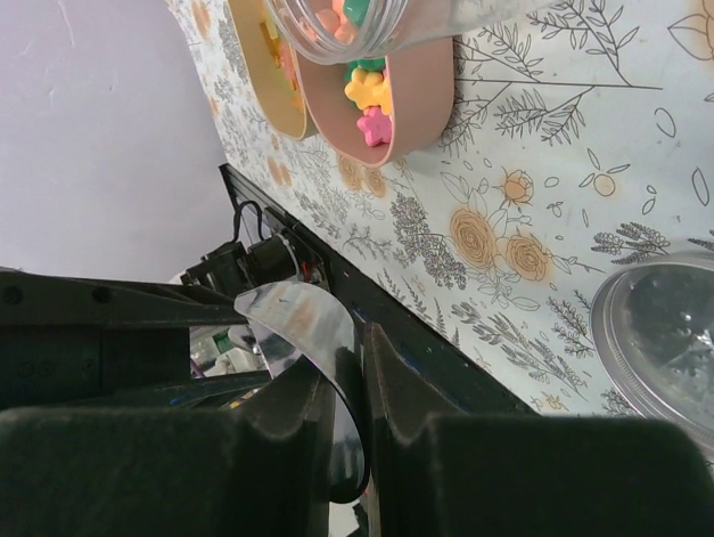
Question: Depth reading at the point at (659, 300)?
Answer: about 0.176 m

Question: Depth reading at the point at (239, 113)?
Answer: about 0.595 m

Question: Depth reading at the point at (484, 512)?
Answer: about 0.030 m

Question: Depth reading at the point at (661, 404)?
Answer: about 0.199 m

